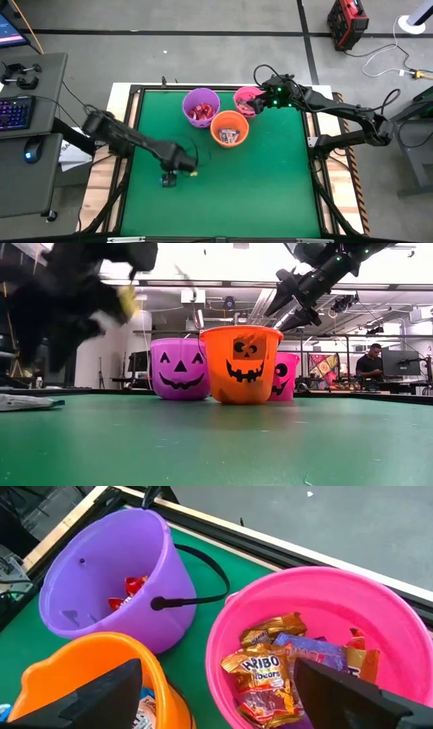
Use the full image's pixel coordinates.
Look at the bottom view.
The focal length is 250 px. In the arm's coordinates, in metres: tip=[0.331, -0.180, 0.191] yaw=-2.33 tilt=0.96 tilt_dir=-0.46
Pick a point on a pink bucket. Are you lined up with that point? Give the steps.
Pink bucket: at (380, 618)
Going straight down, the gripper lands at: (270, 721)
Offset right in the image: about 0.096 m
Offset up in the image: about 0.065 m
Image right, in the arm's axes = (cos(yaw), sin(yaw)) = (cos(-2.33), sin(-2.33)) = (-0.688, -0.725)
Image up, in the arm's axes = (-sin(yaw), cos(yaw)) = (0.725, -0.688)
Move = offset right * image right + offset up * image up = 0.096 * (-0.688, -0.725) + 0.065 * (0.725, -0.688) = (-0.019, -0.114) m
New position = tip + move = (0.331, -0.180) + (-0.019, -0.114) = (0.312, -0.294) m
Distance to move = sqrt((-0.019)^2 + (-0.114)^2) = 0.116 m
Lined up (within 0.02 m)? 0.116 >= 0.02, so no
